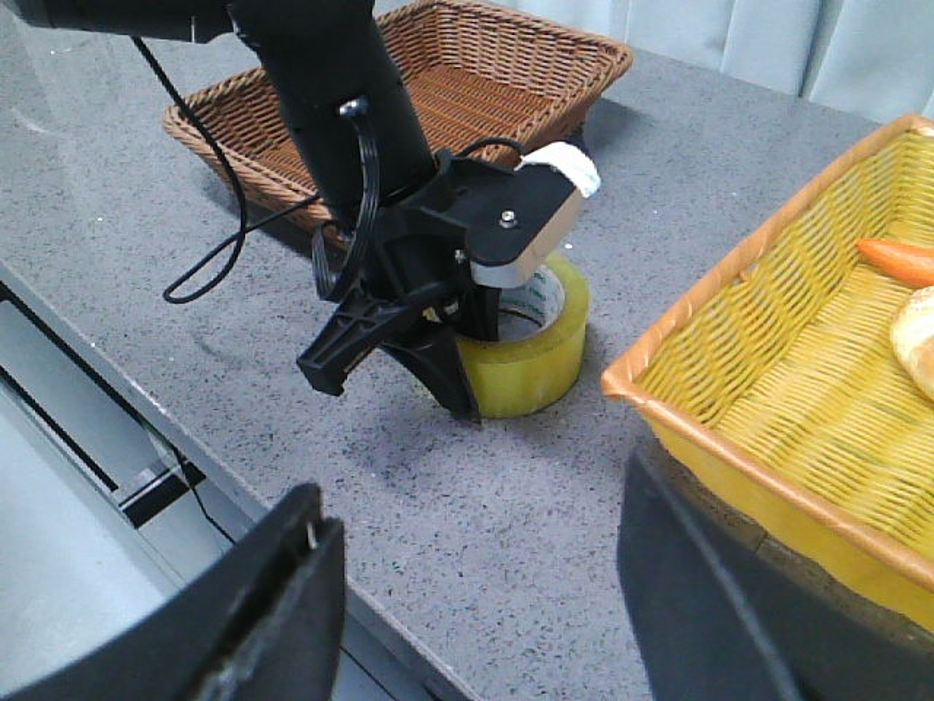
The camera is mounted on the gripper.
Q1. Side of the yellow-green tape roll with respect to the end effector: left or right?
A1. right

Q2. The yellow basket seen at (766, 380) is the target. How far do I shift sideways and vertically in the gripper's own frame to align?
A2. 17.3 cm to the right, then 10.3 cm down

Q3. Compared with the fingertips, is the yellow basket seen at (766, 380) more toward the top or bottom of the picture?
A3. top

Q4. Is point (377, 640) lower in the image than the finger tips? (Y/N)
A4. Y

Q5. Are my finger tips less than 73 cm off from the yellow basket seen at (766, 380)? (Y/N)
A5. Y

